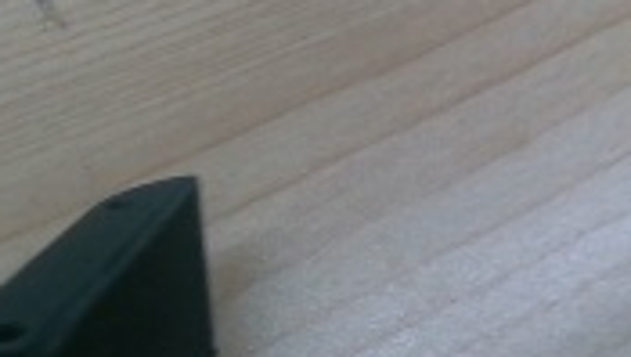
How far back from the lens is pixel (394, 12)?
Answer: Approximately 13.8 cm.
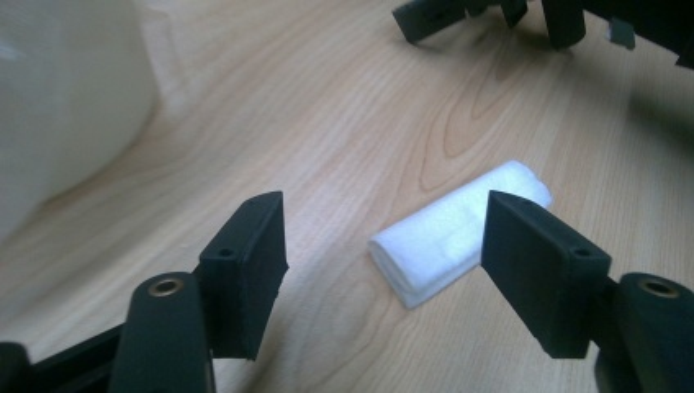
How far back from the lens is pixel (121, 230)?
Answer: Approximately 12.9 cm.
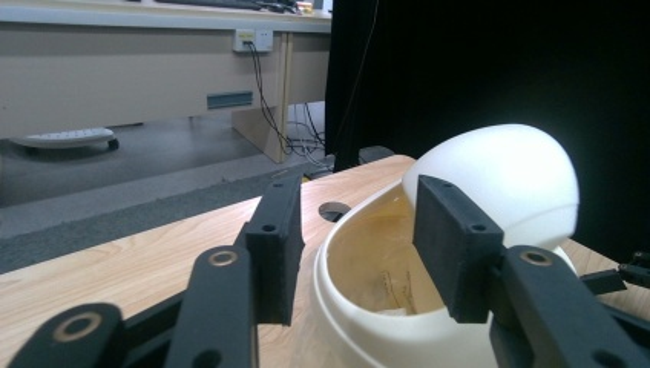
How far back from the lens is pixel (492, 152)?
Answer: Approximately 15.1 cm.
